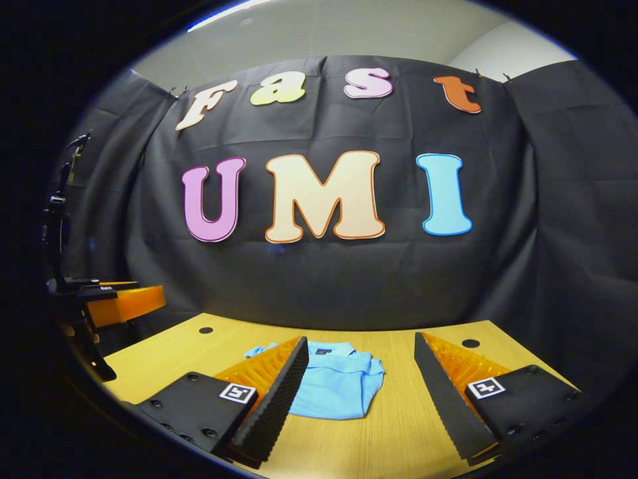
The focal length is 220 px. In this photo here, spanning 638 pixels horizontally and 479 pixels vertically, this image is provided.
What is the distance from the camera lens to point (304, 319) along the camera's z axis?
2.129 ft

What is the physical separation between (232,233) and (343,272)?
37.4 cm

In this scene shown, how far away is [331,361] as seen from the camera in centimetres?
42.4

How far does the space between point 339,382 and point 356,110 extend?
893 mm

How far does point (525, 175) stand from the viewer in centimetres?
50.0

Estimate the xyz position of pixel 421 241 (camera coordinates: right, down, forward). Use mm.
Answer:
(295, 7, 563)

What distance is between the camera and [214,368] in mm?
396

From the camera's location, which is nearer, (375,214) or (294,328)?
(375,214)

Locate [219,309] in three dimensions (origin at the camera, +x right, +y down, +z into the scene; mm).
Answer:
(-374, 277, 675)

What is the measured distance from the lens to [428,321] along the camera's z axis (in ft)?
1.878

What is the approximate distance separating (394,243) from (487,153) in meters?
0.540

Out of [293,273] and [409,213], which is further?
[293,273]

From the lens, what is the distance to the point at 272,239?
628mm

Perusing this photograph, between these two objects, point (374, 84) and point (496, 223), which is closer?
point (496, 223)

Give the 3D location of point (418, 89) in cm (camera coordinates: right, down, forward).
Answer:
(34.9, -69.6, 57.7)

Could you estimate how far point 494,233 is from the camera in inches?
20.49

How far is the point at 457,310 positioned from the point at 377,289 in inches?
11.64

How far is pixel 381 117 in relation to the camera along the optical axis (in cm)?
60.0

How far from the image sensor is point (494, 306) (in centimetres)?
53.2

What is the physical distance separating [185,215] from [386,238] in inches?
26.11

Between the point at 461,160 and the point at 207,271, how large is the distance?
3.143 feet
